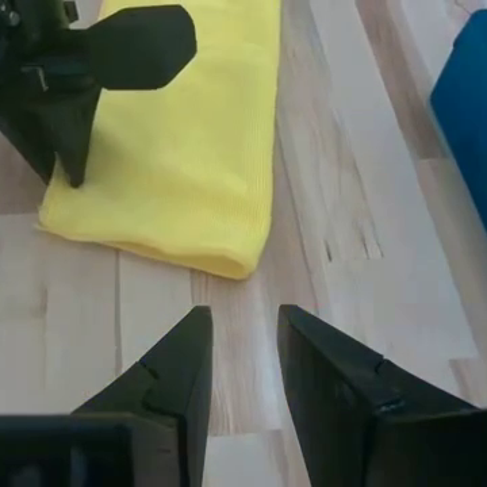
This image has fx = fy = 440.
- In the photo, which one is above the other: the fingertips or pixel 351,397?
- The fingertips
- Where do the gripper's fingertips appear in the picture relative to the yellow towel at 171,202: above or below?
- Below
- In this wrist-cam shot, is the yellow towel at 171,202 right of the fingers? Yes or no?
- No
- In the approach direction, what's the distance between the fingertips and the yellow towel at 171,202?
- Approximately 193 mm
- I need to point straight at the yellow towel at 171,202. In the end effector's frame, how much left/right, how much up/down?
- Left by 33 mm / down by 22 mm
